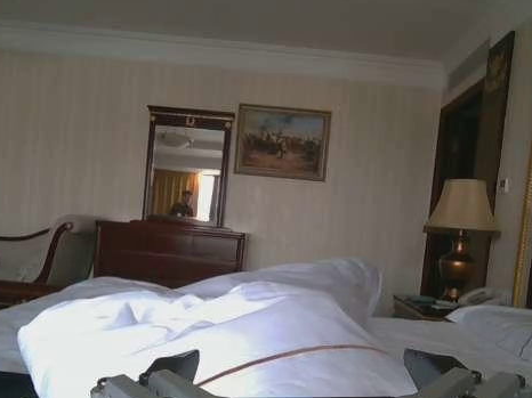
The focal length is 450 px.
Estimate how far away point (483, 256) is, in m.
2.678
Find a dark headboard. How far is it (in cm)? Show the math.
Location: (174, 254)
Edge pixels: (96, 248), (242, 260)
Size in the image = sqrt((242 - 96)^2 + (260 - 248)^2) = 146 px
Physical size ≈ 108.6 cm
Distance from the camera = focal length * physical size / size in the image = 450 * 108.6 / 146 = 334.7 cm
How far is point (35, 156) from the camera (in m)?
3.717
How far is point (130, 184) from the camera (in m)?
3.731
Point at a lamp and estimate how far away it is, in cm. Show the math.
Location: (462, 210)
Edge pixels: (448, 181), (472, 273)
Size in the image = sqrt((472 - 448)^2 + (273 - 181)^2) = 95 px
Physical size ≈ 53.8 cm
Distance from the camera = focal length * physical size / size in the image = 450 * 53.8 / 95 = 254.8 cm
